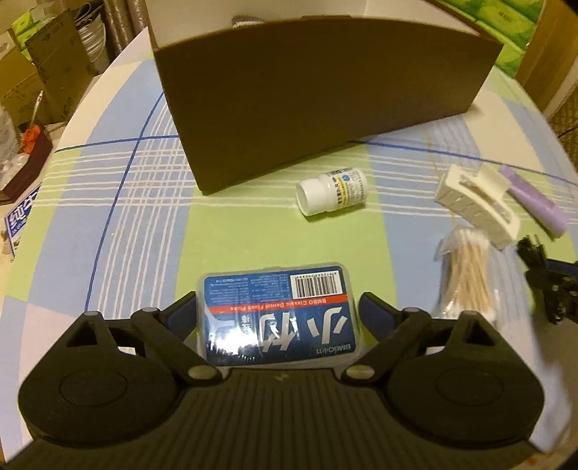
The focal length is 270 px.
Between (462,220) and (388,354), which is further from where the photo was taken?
(462,220)

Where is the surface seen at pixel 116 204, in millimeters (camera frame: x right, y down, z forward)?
(-137, -21, 193)

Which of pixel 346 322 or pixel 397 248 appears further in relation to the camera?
pixel 397 248

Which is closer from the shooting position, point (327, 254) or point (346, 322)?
point (346, 322)

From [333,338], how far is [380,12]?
1.478 ft

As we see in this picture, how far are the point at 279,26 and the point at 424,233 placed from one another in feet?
0.57

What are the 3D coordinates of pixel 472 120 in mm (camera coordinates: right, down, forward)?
(244, -140, 261)

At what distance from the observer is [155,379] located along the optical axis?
0.173 ft

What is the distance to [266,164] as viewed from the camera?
7.84 inches

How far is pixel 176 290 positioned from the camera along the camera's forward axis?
164mm

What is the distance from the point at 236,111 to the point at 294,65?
4.3 cm

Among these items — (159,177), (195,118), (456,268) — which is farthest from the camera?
(159,177)

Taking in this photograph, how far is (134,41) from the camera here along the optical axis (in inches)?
13.25

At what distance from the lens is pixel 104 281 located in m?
0.16

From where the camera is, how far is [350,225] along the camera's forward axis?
0.625ft

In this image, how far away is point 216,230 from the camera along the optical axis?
0.18 metres

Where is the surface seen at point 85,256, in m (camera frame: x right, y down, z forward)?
(-0.156, 0.021, 0.171)

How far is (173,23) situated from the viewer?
0.24 m

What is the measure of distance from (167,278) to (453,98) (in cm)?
32.4

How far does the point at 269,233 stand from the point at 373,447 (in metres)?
0.16

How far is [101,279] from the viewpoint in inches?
6.43

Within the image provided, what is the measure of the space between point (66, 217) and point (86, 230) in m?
0.04

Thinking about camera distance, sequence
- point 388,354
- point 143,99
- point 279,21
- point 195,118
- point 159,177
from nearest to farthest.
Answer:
point 388,354
point 279,21
point 195,118
point 159,177
point 143,99
